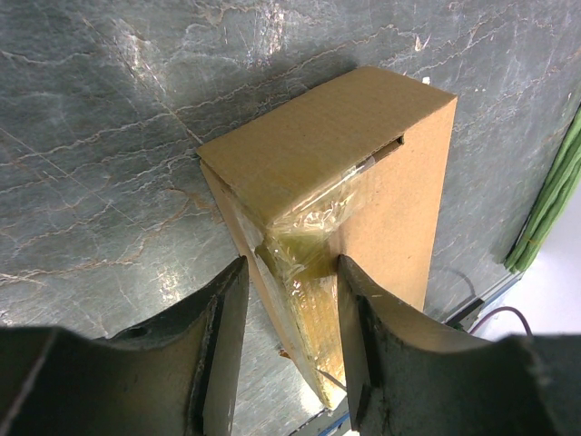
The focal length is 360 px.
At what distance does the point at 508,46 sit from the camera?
0.794ft

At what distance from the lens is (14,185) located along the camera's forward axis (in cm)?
10.7

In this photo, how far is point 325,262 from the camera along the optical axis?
0.14 meters

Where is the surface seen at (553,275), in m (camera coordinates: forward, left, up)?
(0.691, -0.504, -0.112)

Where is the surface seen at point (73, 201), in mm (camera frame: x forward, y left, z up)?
(120, 76, 6)

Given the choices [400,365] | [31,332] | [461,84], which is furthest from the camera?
[461,84]

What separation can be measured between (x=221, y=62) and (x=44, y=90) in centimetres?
5.6

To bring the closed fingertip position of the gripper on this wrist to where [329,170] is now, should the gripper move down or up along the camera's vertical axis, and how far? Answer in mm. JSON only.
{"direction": "up", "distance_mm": 35}

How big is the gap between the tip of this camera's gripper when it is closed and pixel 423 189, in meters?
0.07

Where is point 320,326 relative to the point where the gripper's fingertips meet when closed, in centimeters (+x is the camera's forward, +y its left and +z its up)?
(1.3, -1.3, -3.0)

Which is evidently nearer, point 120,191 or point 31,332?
point 31,332

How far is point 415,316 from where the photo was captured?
8.5 centimetres

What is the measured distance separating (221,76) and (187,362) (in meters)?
0.10

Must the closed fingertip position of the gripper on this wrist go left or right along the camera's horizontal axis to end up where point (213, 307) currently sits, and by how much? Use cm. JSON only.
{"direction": "left", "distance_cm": 1.9}

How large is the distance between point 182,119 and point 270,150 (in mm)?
34

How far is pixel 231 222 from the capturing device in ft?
0.50

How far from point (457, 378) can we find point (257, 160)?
0.10 meters

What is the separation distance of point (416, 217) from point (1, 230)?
0.16 meters

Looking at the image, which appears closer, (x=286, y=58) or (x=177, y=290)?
(x=286, y=58)

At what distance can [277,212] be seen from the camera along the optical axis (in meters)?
0.11

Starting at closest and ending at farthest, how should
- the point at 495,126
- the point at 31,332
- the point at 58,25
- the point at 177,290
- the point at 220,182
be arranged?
the point at 31,332 → the point at 58,25 → the point at 220,182 → the point at 177,290 → the point at 495,126

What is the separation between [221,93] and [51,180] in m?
0.07

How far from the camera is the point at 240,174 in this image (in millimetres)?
121

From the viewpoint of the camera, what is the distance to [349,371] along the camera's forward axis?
111 mm

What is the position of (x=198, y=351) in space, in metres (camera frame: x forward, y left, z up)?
(0.073, 0.020, -0.027)

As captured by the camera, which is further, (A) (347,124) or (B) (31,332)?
(A) (347,124)

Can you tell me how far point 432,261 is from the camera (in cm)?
36.5
